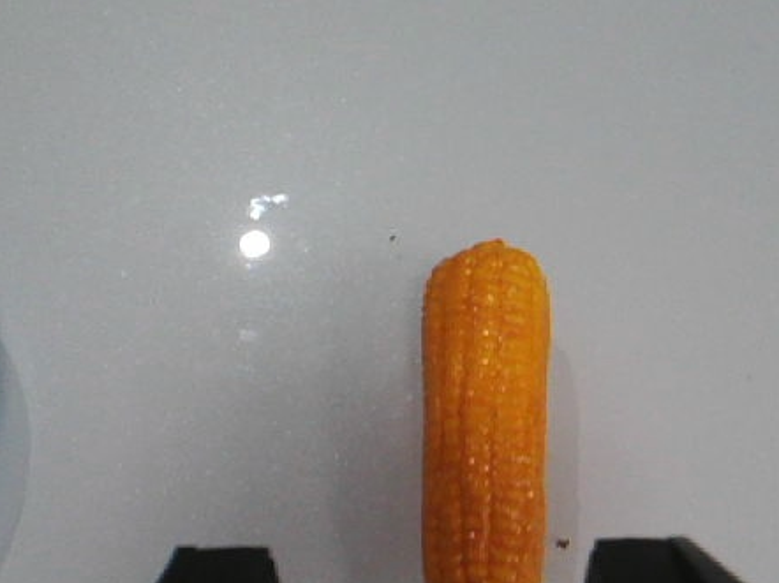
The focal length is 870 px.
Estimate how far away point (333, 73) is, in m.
0.37
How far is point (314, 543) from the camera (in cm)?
30.1
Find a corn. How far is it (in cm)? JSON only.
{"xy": [485, 314], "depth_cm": 27.7}
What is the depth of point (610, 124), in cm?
35.3
